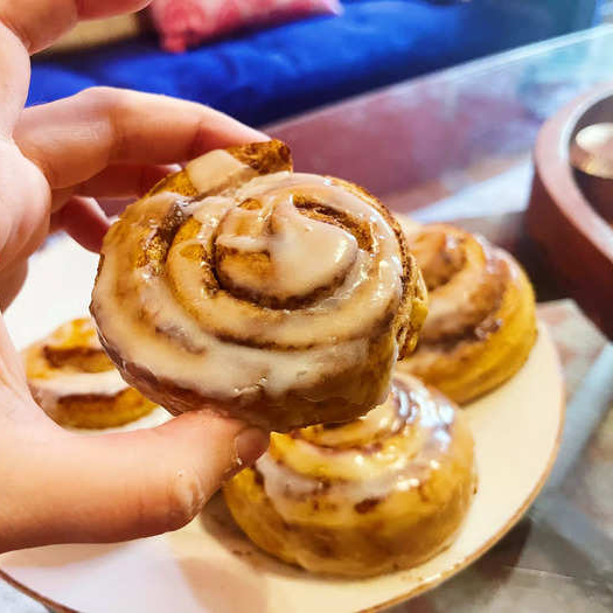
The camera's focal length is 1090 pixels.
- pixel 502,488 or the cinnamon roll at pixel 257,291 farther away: Pixel 502,488
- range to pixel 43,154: 34 cm
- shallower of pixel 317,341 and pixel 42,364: Pixel 317,341
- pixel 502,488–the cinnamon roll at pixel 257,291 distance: 14 cm
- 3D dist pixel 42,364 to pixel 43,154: 8 cm
